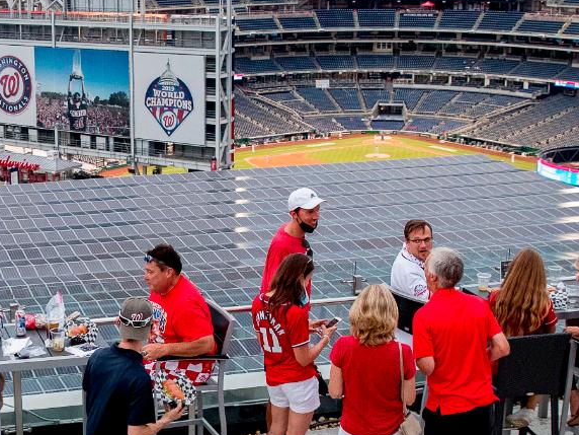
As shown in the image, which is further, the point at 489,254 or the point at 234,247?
the point at 234,247

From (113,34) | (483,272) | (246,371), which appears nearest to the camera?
(246,371)

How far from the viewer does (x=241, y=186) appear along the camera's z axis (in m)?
21.4

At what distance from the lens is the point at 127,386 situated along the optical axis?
5.83m

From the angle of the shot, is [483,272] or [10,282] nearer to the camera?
[483,272]

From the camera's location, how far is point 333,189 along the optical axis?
68.7 ft

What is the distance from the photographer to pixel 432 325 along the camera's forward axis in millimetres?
6420

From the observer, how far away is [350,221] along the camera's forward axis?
59.2 ft

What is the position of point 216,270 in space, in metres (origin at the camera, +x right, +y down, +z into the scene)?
(-1.07, 0.77, 15.03)

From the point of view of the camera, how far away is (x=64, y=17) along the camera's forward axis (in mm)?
52415

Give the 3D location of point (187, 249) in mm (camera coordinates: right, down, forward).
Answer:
(-1607, 514, 16324)

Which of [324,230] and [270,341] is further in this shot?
[324,230]

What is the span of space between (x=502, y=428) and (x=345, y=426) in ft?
5.49

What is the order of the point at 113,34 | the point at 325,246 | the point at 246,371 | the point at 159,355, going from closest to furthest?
the point at 159,355, the point at 246,371, the point at 325,246, the point at 113,34

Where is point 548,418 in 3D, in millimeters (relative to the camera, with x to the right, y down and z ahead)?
(2223, 1727, 8599)

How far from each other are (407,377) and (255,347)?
3.34 meters

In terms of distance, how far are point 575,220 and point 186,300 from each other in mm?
12725

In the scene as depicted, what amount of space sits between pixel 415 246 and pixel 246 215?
36.4ft

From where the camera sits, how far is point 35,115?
53120 mm

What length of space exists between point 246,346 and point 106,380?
3.66 meters

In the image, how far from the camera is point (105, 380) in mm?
5882

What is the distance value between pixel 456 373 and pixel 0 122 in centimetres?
5129

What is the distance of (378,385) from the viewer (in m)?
6.19
